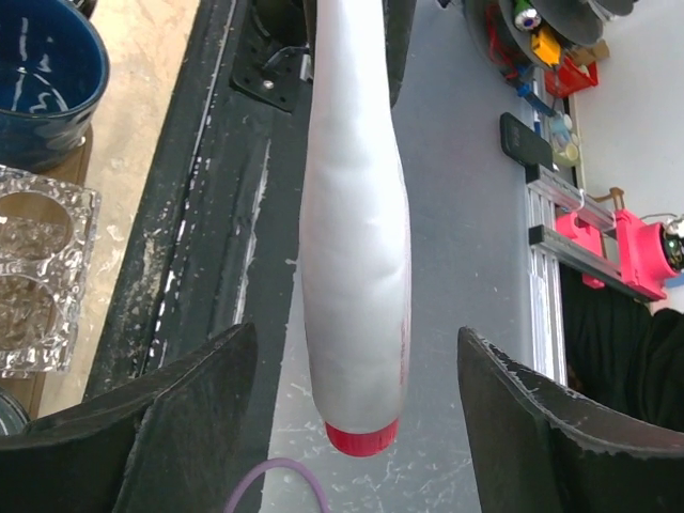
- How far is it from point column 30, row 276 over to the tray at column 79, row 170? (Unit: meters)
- 0.13 meters
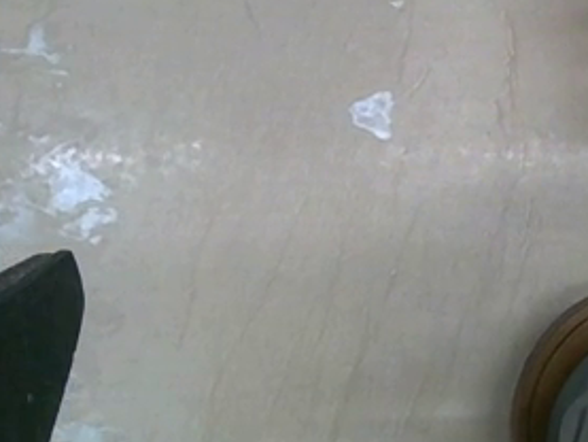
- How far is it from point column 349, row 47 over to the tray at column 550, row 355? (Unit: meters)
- 0.13 meters
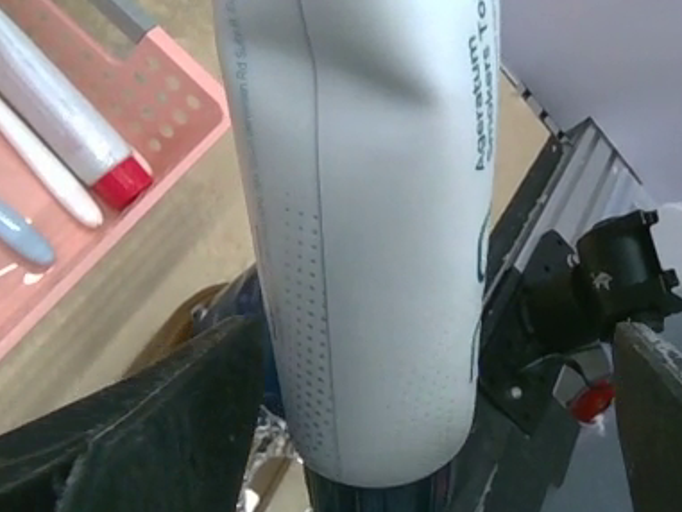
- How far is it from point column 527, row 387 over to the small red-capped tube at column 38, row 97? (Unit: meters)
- 0.39 meters
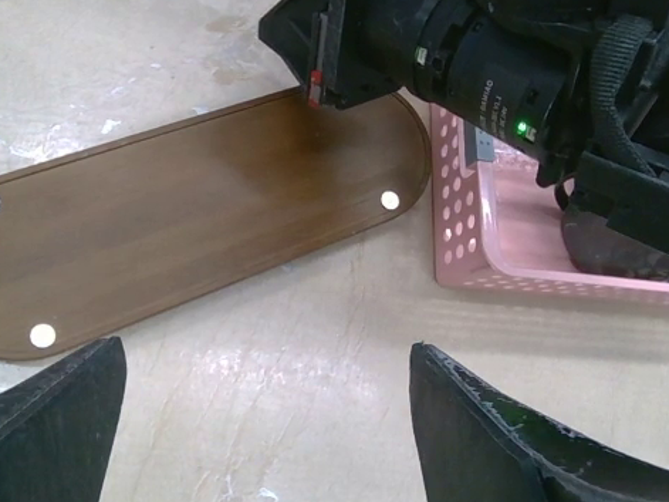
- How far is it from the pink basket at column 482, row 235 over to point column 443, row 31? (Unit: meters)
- 0.12 meters
